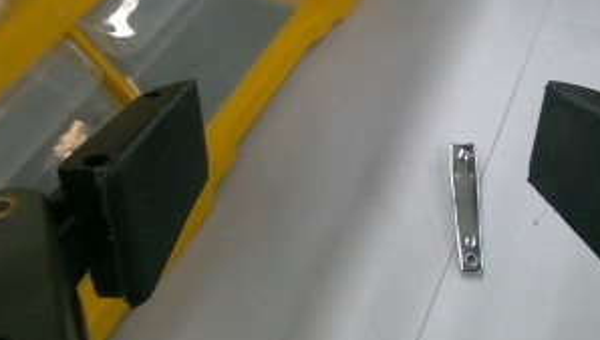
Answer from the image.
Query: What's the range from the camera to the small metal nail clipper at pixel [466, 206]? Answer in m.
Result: About 0.185 meters.
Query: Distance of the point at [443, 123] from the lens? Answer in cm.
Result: Approximately 21.4 centimeters.
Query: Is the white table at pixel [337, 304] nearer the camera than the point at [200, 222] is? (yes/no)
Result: yes
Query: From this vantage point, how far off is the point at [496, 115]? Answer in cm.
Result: It's about 20.9 centimeters away.
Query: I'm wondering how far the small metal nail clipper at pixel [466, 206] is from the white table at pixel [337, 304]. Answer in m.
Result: Roughly 0.069 meters.
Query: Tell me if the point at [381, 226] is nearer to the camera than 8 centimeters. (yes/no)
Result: no
